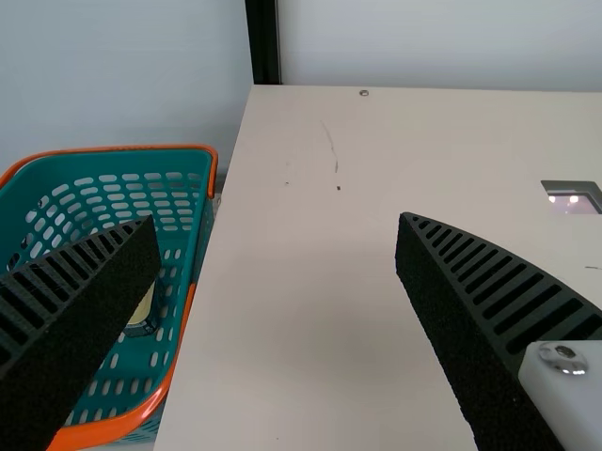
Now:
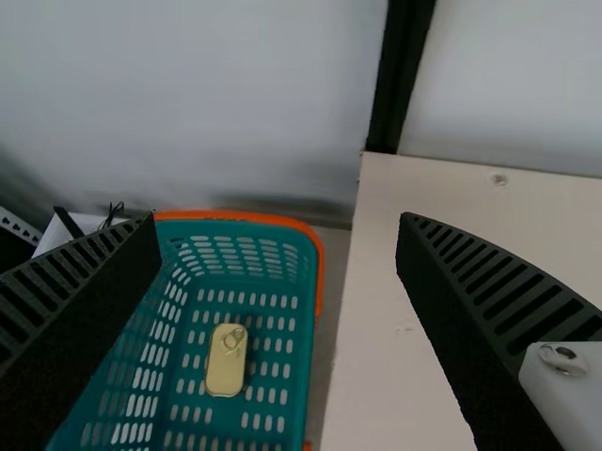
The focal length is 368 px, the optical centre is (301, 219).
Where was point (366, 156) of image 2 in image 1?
[254, 88]
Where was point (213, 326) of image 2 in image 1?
hidden
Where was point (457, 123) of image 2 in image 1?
[326, 55]
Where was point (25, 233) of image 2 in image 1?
out of view
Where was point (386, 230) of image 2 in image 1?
[269, 125]
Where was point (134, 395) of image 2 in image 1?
hidden
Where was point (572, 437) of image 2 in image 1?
on the gripper
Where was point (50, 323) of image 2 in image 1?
on the gripper
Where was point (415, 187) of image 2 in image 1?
[294, 100]
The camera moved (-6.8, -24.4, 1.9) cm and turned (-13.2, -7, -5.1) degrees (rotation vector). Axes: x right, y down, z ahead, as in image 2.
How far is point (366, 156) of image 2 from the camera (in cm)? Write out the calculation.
In image 1: (254, 88)
Lens distortion: small
Without the rotation = (254, 88) rotated by (13.2, 7, 5.1) degrees = (314, -19)
Shift in y = -19 - 156 = -175 px
Pixels from centre = -19 - 219 = -238 px
Depth = (focal length * move down - pixels from centre * move ahead) / shift = (368 * (-24.4) - (-238) * 1.9) / (-175) = (-8979.2 - (-452.2)) / (-175) = -8527 / (-175) = 48.7 cm
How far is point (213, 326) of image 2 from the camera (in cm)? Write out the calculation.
In image 1: hidden, so can't triangulate
Estimated depth: about 61.4 cm
